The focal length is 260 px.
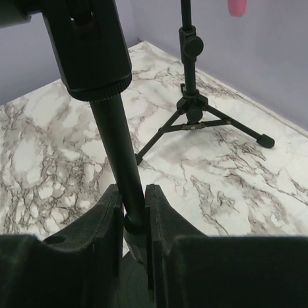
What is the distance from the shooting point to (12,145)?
449mm

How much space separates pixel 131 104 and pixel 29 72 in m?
0.280

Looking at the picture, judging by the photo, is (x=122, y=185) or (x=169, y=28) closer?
(x=122, y=185)

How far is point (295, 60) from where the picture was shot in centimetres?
34.1

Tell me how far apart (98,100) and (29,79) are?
23.38 inches

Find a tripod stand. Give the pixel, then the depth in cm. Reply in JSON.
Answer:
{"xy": [193, 110], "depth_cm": 34.2}

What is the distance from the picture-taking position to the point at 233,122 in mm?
355

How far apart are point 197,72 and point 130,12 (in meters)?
0.264

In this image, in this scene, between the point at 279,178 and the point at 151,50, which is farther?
the point at 151,50

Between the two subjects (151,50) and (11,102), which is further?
(151,50)

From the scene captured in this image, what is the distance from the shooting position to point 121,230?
11.6 cm

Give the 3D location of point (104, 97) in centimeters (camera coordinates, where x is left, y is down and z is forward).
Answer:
(1.6, -1.8, 8.1)

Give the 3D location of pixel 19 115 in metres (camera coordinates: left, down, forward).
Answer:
(0.269, -0.076, 0.508)

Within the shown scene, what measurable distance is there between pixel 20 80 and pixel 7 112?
0.313ft

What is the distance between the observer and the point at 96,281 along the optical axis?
0.200 feet

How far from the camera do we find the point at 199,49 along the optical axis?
0.283 metres

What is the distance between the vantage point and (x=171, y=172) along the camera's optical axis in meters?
0.358

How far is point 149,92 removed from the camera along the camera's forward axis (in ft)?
1.613
